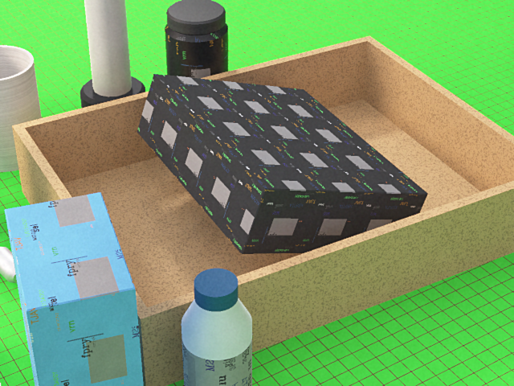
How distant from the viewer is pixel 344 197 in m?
0.804

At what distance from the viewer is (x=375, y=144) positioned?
3.365ft

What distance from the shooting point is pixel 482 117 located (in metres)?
0.932

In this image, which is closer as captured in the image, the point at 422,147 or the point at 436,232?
the point at 436,232

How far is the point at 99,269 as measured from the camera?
600mm

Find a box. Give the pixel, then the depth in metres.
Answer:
(272, 164), 0.802 metres

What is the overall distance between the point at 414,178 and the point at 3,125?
40.5cm

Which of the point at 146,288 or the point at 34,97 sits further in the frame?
the point at 34,97

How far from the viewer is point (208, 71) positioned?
3.264 feet

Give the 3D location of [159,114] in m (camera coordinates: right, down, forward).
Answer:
(-0.089, -0.071, 0.894)

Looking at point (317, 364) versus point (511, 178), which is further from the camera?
point (511, 178)

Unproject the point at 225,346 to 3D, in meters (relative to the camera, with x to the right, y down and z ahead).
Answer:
(-0.021, 0.103, 0.665)

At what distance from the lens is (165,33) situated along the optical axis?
0.991 meters

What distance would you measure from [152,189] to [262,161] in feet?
0.619

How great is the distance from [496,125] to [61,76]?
20.15 inches

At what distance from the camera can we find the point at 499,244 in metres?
0.867

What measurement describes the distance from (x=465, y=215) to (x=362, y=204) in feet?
0.285

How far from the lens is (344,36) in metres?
1.239
